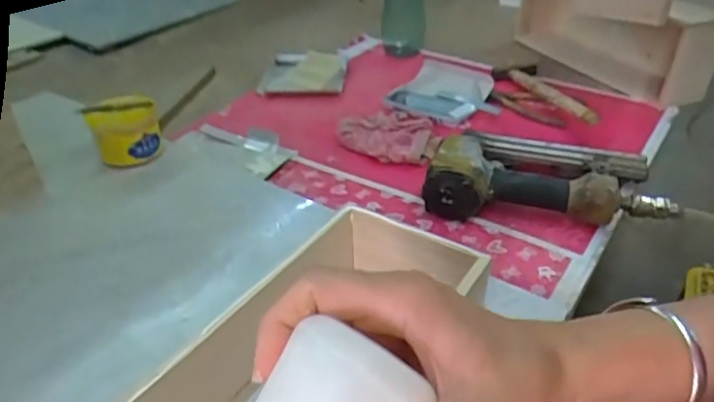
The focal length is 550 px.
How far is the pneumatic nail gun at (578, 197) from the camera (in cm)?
60.6
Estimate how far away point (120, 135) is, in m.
0.632
